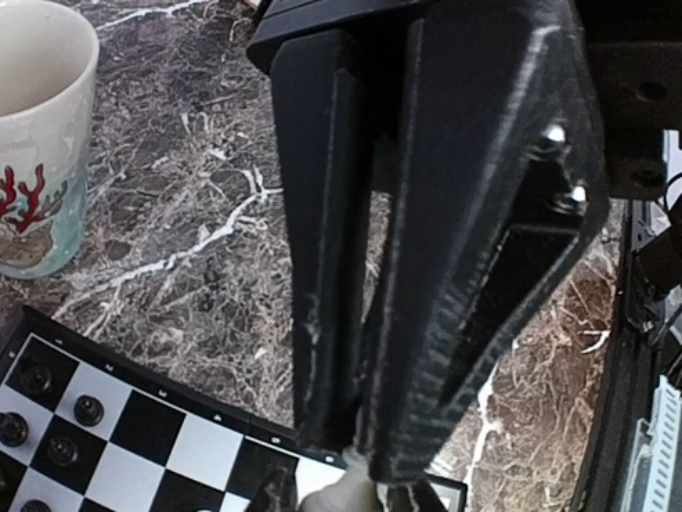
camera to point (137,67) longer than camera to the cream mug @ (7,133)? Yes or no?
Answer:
yes
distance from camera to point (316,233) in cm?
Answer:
7.8 cm
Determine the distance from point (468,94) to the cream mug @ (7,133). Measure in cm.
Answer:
16.8 cm
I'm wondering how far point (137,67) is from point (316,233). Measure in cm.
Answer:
37.5 cm
